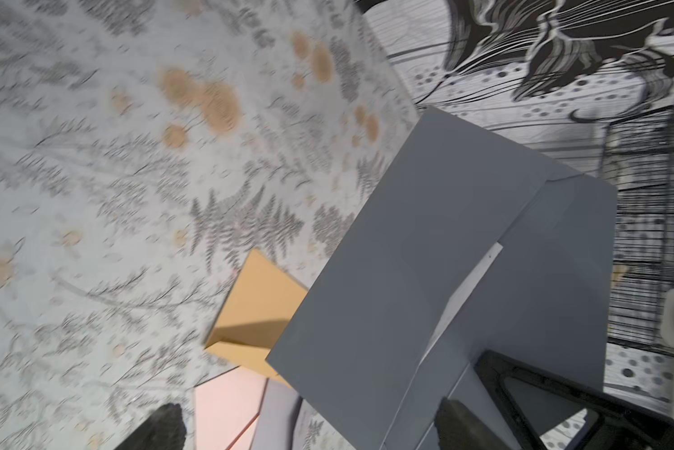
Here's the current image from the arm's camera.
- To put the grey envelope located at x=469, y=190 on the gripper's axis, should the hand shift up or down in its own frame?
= up
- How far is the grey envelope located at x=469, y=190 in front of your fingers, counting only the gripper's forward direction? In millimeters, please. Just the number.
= 136
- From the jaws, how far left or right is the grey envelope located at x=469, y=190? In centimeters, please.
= right 11.1
